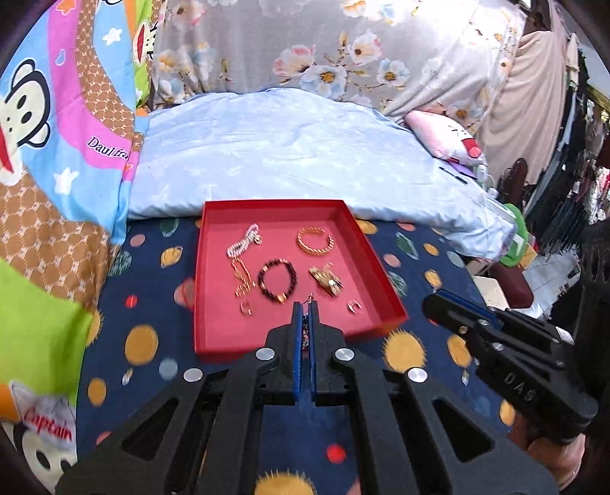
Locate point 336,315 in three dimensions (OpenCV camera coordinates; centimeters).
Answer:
(4.1, 9.0, 29.9)

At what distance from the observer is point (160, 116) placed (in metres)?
0.602

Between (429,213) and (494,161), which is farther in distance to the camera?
(494,161)

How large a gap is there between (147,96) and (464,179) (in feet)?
4.312

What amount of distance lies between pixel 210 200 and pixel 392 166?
0.519m

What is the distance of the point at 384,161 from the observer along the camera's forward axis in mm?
651

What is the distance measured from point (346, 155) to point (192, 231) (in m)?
0.448

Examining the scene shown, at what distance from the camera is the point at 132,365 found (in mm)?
193

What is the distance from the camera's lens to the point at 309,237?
15.51 inches

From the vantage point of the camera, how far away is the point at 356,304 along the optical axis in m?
0.316

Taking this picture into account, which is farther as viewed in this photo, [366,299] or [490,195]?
[490,195]

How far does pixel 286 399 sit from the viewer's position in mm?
65

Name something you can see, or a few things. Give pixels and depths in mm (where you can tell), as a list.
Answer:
- red tray [214,345]
- gold chain [245,278]
- gold bangle [315,240]
- white pearl strand [244,241]
- dark bead bracelet [277,280]
- pale blue quilt [290,152]: 543 mm

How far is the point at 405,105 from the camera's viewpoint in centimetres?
95.9

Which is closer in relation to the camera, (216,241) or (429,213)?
(216,241)

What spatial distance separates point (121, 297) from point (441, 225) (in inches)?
26.19

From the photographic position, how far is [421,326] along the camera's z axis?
30.6cm

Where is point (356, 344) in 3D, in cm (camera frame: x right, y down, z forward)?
(6.4, 12.1, 27.1)
